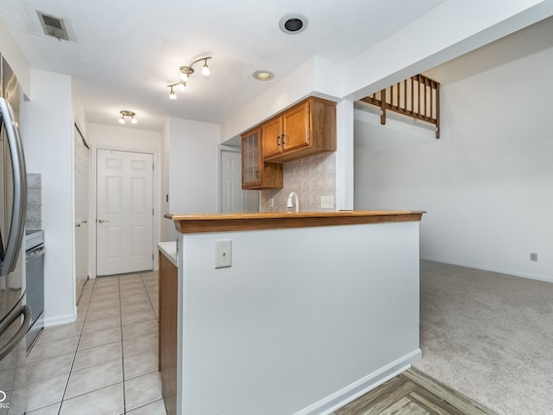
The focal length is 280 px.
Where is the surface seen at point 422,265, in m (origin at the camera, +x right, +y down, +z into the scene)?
(2.48, 0.99, 4.71)

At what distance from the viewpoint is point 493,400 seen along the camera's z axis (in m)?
1.53

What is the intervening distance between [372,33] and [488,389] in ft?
8.37

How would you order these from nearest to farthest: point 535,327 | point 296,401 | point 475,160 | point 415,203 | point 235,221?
point 235,221, point 296,401, point 535,327, point 475,160, point 415,203

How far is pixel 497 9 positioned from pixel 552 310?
2.89 m

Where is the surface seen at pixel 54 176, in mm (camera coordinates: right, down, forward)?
(-2128, -299, 2723)

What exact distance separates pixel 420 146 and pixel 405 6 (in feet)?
12.0

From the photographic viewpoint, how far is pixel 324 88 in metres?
2.59

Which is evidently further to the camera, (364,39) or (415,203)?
(415,203)

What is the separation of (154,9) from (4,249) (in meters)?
1.74

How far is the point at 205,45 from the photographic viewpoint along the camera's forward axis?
233 cm

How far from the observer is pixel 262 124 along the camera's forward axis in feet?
11.3

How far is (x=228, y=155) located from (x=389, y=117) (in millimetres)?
2538

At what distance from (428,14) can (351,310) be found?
2.06 m

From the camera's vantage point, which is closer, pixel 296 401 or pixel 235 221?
pixel 235 221

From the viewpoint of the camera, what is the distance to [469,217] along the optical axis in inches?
177

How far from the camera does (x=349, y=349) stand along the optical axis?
1557 mm

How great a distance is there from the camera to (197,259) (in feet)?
3.64

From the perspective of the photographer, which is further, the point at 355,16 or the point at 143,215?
the point at 143,215

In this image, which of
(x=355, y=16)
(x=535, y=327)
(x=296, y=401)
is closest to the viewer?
(x=296, y=401)

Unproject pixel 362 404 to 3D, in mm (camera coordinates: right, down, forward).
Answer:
(469, 1080, 1523)

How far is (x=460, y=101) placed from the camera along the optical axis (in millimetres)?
4549

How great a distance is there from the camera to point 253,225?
3.99 ft
